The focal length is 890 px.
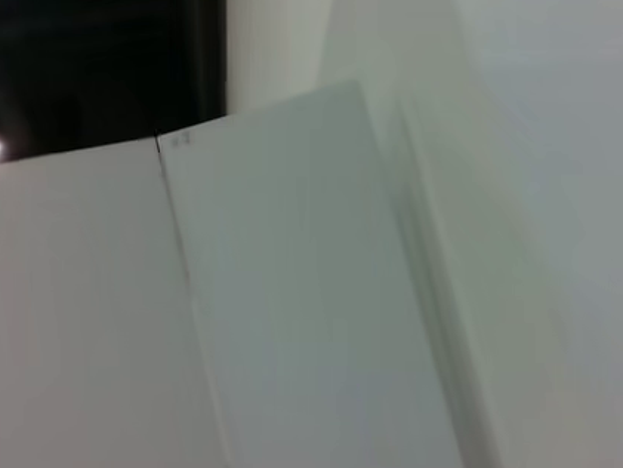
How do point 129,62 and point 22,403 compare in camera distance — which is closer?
point 22,403

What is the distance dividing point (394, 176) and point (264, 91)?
3.289 feet

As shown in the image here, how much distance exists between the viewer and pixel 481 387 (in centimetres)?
130.2

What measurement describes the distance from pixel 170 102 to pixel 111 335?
2.43m

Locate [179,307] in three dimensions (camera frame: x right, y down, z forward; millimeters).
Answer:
(-202, 113, 1391)

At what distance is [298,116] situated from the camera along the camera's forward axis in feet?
4.66

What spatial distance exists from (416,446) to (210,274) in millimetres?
408

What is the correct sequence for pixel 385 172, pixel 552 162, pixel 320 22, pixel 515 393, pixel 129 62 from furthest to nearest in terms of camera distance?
1. pixel 129 62
2. pixel 320 22
3. pixel 385 172
4. pixel 515 393
5. pixel 552 162

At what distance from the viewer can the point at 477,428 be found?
133.8cm

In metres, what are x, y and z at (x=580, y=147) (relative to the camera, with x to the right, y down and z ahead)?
(0.254, -0.082, 0.837)

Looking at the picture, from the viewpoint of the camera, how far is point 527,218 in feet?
3.26

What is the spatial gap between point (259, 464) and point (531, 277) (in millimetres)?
545

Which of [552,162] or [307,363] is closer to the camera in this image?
[552,162]

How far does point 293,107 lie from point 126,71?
8.022ft

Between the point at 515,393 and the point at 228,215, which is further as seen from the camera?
the point at 228,215

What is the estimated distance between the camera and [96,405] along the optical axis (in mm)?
1359

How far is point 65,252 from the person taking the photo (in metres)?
1.40

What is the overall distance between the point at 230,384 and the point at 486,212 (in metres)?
0.49

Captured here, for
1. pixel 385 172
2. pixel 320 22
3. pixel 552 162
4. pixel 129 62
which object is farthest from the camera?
pixel 129 62

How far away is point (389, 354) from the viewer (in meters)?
1.34

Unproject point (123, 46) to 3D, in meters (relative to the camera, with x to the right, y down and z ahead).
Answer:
(-0.744, -0.744, 3.639)

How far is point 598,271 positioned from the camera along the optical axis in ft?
2.82

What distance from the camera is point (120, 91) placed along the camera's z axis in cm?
370.9
